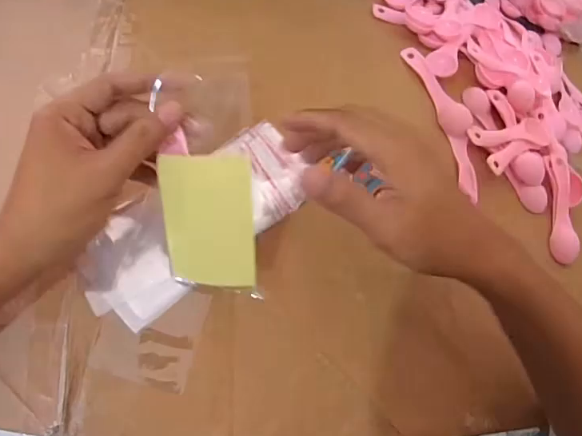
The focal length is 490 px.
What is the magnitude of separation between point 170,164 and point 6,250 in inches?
4.45

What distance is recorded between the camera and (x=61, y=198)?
254mm

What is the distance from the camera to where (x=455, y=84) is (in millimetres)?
504

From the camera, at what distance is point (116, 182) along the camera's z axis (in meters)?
0.264

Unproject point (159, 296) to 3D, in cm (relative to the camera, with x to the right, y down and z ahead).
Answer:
(-9.3, 5.6, 34.0)

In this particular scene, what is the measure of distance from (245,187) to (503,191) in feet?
0.973

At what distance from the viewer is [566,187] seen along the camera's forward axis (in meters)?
0.456

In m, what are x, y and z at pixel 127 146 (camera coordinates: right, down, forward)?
(-0.091, -0.041, 0.265)

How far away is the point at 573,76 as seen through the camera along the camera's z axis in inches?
23.65

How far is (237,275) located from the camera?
12.53 inches

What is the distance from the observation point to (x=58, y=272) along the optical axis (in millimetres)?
319

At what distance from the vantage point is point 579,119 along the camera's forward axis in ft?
1.713

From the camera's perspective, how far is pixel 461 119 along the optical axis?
1.528ft

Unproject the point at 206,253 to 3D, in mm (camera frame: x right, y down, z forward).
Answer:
(-54, 23, 315)
